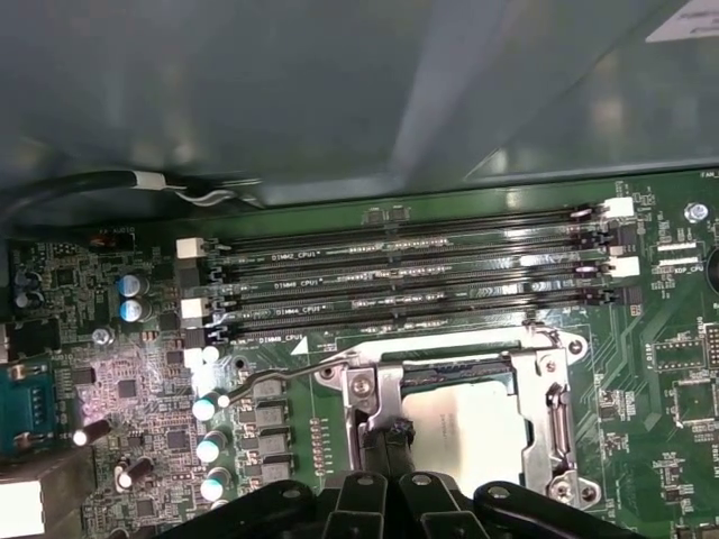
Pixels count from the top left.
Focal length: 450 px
Estimate the distance between the camera and point x=308, y=355.
=> 16.8 centimeters.
Along the optical axis, what's the offset from point x=287, y=149 to point x=257, y=419?
=> 4.7 centimeters.
How far is point x=237, y=399 from where the picture was taken?
=> 16.7 centimeters.
Give me the range from the camera to point x=703, y=167.
=> 17.1 centimeters.
Q: distance between point x=287, y=149 and point x=651, y=389?
=> 16.2 centimeters.
